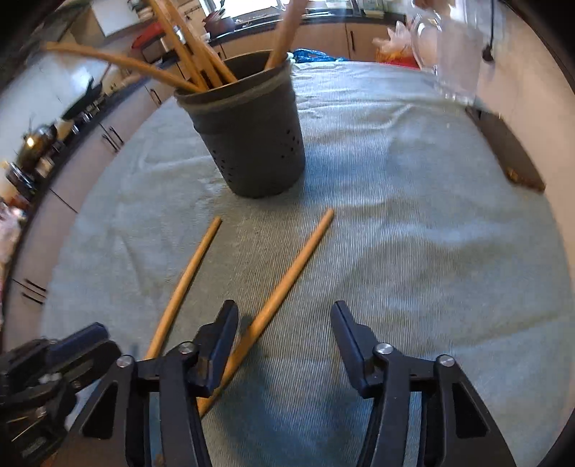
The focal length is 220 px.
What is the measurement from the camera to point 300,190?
0.569 feet

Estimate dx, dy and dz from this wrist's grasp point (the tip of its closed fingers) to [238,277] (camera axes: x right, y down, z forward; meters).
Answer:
(-0.032, -0.016, 0.019)

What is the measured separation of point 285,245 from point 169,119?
0.378 meters

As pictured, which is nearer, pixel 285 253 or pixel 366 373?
pixel 366 373

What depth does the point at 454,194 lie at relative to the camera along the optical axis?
0.142 meters

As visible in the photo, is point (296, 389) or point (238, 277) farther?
point (238, 277)

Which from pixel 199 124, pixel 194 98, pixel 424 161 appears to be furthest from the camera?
pixel 424 161

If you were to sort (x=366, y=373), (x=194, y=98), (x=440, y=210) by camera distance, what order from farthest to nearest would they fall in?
(x=440, y=210) → (x=194, y=98) → (x=366, y=373)

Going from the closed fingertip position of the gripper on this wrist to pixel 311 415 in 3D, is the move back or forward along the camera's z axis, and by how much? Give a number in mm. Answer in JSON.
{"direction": "back", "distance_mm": 31}

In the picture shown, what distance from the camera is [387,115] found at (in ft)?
0.665

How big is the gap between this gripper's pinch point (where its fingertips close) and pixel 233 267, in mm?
49

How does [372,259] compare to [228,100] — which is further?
[372,259]

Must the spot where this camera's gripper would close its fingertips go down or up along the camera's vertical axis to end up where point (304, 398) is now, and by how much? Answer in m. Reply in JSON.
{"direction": "down", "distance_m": 0.049}

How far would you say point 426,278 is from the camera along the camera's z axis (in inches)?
4.72

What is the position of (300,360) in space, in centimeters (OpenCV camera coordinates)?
(1.0, 6.5, 11.5)

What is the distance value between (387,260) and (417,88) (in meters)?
0.315

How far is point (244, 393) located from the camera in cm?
11.1

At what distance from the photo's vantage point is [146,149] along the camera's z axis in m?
0.288

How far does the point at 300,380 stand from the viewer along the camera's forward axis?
0.110 m

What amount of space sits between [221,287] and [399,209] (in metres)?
0.141

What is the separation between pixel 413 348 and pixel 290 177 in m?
0.149

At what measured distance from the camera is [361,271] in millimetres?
132

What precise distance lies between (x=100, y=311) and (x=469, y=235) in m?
0.338

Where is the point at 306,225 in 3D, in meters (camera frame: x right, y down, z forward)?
(0.016, -0.017, 0.157)

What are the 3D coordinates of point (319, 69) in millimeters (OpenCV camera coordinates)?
(67, -333, 307)

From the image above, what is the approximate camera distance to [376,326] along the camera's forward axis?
0.115 meters

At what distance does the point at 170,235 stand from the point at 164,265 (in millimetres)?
29
